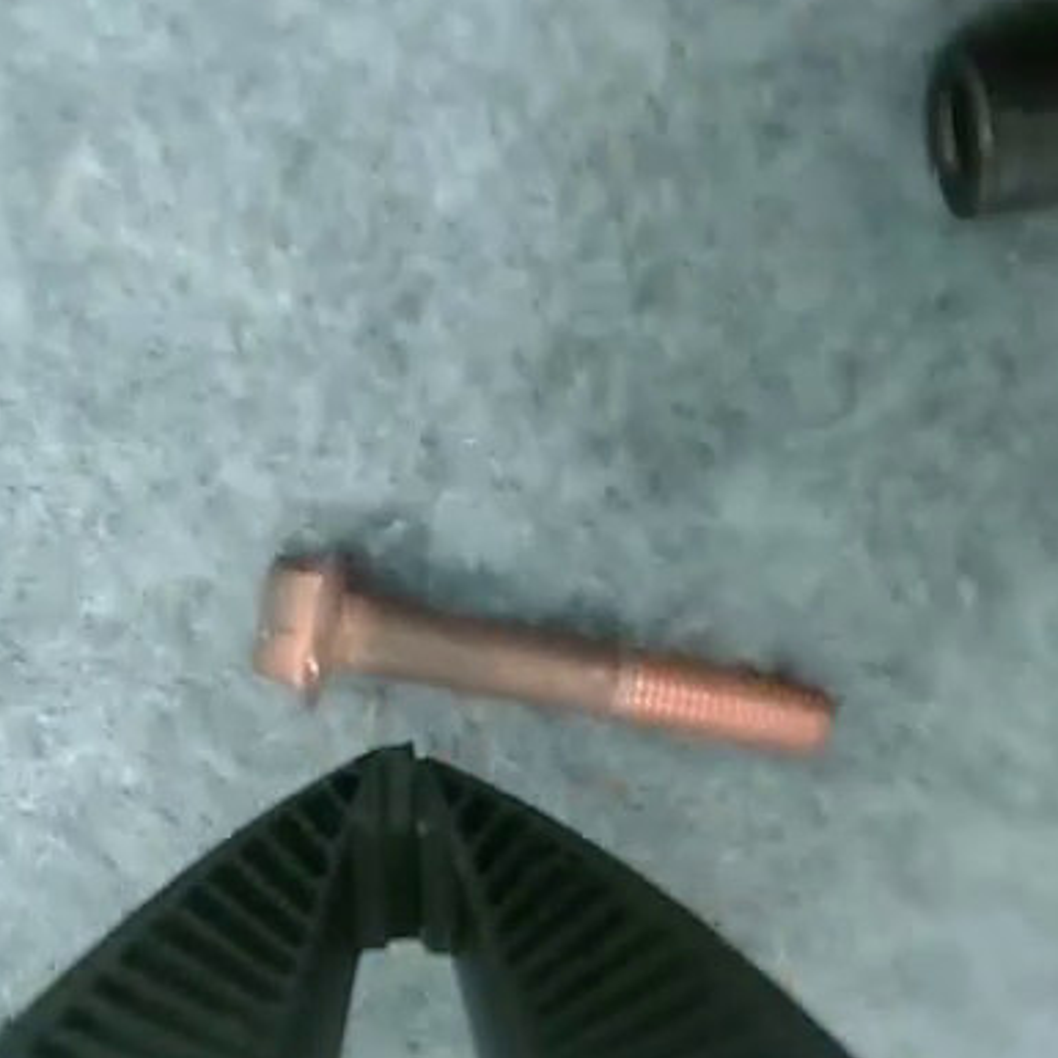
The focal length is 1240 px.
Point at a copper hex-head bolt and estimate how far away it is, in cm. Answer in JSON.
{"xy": [325, 627], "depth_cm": 14.8}
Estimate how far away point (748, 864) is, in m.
0.18
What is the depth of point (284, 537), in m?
0.16
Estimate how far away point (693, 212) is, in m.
0.14
